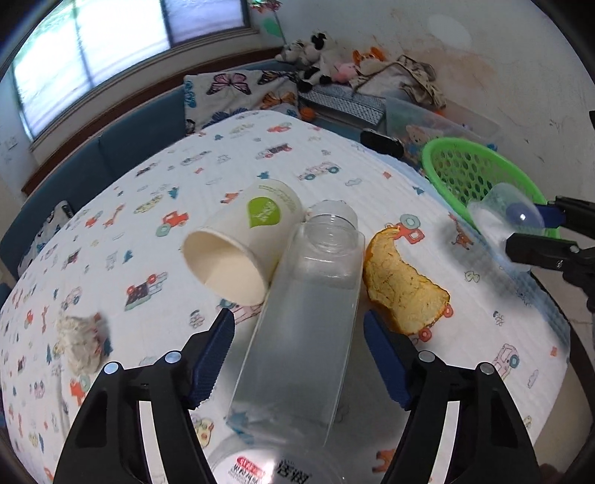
Planning a pinch grasp on the tipped paper cup: how wide is it? Use a full sentence.
The estimated width of the tipped paper cup is 5.1 centimetres.
Tell me how long the tipped paper cup is, end to end. Use a full sentence.
The longest measurement of the tipped paper cup is around 9.9 centimetres.
Would you say the basket or the tipped paper cup is farther from the camera? Use a full sentence.
Comparing the tipped paper cup and the basket, the more distant object is the basket.
which one is more distant the orange peel or the car-print tablecloth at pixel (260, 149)
Use a full sentence.
In this photo, of the orange peel and the car-print tablecloth, the more distant one is the car-print tablecloth.
Could you tell me how far apart the orange peel at pixel (401, 283) and the basket at pixel (457, 143) really are? Use a full sentence.
The Euclidean distance from the orange peel to the basket measures 35.1 centimetres.
